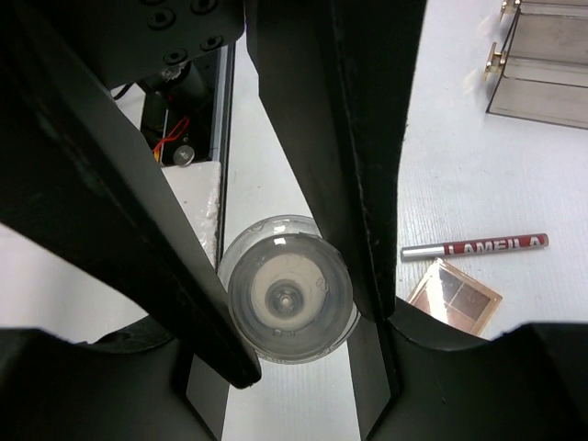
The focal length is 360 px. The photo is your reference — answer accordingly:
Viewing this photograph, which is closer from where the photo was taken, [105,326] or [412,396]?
[412,396]

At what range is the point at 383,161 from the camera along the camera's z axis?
61mm

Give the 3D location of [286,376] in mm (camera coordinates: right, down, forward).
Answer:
(-5, 156, 357)

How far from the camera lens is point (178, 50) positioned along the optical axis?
0.284 feet

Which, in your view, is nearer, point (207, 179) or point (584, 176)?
point (584, 176)

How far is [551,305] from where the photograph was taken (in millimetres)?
323

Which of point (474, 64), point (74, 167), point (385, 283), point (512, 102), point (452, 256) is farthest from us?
point (474, 64)

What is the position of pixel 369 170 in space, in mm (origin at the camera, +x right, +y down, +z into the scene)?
(13, -8, 61)

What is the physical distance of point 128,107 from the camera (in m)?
0.534

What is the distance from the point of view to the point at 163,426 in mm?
67

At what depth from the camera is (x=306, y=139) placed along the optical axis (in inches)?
2.94

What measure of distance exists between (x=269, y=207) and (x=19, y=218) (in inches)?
14.85

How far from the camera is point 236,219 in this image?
1.404 feet

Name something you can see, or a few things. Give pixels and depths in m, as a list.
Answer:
- red pencil (478, 246): 0.345 m
- square pink-brown palette (455, 298): 0.340 m

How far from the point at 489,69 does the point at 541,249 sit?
18.9cm

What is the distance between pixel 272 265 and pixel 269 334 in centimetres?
1.5

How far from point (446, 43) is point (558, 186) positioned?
0.701 feet

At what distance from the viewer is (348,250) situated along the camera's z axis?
0.080 m
